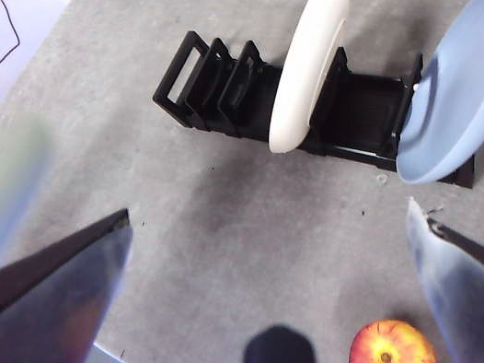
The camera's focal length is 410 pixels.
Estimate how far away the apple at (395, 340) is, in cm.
32.9
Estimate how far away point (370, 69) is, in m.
0.55
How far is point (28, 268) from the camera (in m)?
0.09
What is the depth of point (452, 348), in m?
0.11
